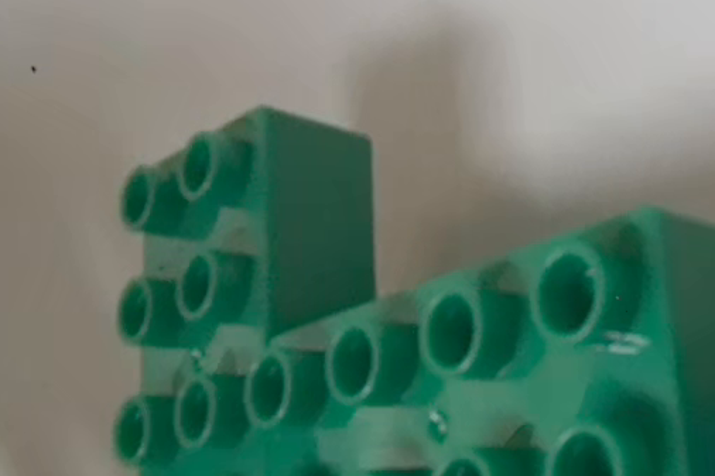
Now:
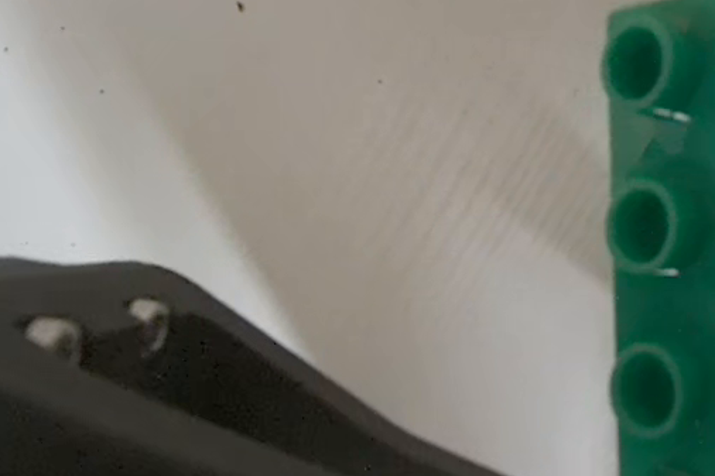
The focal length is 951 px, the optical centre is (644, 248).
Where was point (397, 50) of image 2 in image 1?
[105, 32]
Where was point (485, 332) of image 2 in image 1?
hidden
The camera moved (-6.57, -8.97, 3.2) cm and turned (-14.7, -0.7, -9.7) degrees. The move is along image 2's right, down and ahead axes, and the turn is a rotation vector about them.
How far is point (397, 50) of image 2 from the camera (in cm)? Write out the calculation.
Match in image 1: (105, 32)
Lens distortion: small, but non-square pixels can throw off triangulation
Depth by eye ≈ 17.2 cm
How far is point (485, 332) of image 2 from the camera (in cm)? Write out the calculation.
Match in image 1: hidden, so can't triangulate
Depth by eye ≈ 16.0 cm
